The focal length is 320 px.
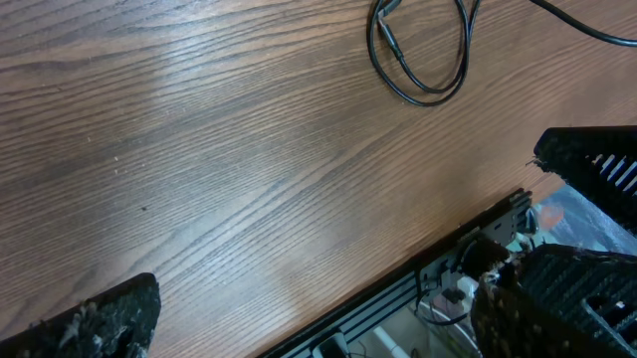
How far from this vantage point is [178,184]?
0.924 ft

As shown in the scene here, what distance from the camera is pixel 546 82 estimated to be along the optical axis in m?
0.472

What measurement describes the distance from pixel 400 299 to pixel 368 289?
0.054 metres

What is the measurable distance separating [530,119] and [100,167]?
1.807ft

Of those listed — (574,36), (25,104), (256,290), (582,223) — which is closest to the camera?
(25,104)

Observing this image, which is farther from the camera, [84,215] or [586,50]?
[586,50]

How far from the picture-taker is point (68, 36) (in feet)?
0.707

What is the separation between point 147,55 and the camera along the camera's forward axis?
9.43 inches

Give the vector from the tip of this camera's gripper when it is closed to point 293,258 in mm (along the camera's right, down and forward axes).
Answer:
(-29, 55, 271)

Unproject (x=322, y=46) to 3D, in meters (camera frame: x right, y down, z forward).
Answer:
(0.003, -0.124, 0.299)

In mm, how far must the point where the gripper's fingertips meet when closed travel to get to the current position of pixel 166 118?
221

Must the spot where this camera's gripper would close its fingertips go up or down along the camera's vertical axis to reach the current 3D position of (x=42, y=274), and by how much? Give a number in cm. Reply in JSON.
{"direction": "down", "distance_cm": 4.3}

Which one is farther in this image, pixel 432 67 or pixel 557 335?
pixel 432 67

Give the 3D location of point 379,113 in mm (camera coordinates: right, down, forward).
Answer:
(66, -72, 354)

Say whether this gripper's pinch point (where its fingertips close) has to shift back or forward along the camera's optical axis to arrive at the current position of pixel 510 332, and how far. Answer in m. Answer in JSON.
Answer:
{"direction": "back", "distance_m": 0.018}

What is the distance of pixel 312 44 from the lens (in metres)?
0.294

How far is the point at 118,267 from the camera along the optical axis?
0.281 m

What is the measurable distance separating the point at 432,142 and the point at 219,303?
0.312 metres

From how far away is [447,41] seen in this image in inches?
14.34

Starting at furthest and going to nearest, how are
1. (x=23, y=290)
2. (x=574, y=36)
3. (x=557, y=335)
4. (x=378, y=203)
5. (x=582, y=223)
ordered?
(x=582, y=223)
(x=574, y=36)
(x=378, y=203)
(x=23, y=290)
(x=557, y=335)

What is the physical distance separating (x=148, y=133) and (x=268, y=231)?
148 mm

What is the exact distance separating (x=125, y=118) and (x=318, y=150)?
172 mm

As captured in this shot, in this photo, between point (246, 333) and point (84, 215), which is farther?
point (246, 333)

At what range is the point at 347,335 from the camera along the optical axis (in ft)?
1.401

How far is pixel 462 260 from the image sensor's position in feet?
1.506

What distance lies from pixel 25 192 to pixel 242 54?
192 millimetres

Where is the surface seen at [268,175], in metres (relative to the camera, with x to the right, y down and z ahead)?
(-0.051, -0.004, 0.318)
